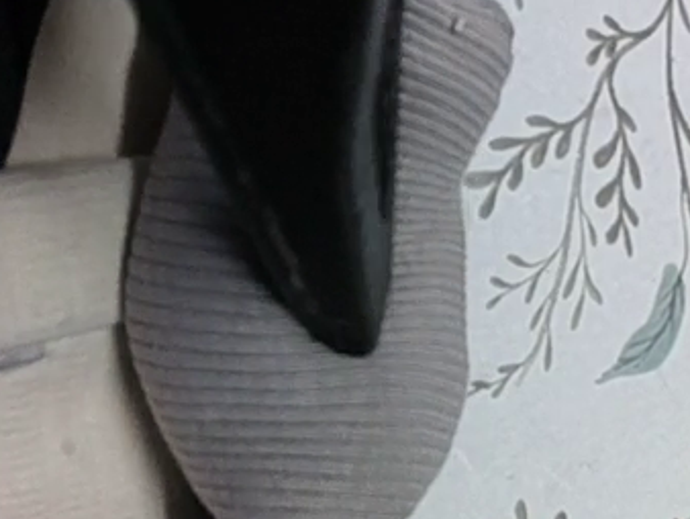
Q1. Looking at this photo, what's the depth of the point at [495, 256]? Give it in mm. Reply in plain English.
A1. It's about 121 millimeters away.

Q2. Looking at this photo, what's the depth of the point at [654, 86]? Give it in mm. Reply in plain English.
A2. It's about 133 millimeters away.

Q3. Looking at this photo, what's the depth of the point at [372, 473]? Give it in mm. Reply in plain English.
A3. It's about 71 millimeters away.

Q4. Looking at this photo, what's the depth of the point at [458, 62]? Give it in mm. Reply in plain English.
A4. It's about 91 millimeters away.

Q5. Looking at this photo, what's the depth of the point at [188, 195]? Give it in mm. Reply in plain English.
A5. It's about 73 millimeters away.

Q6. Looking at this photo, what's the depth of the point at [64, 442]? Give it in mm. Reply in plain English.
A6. It's about 79 millimeters away.

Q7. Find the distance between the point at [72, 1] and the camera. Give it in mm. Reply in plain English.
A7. Roughly 81 millimeters from the viewpoint.

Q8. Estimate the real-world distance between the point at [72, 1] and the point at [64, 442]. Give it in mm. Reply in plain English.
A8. Close to 56 millimeters.

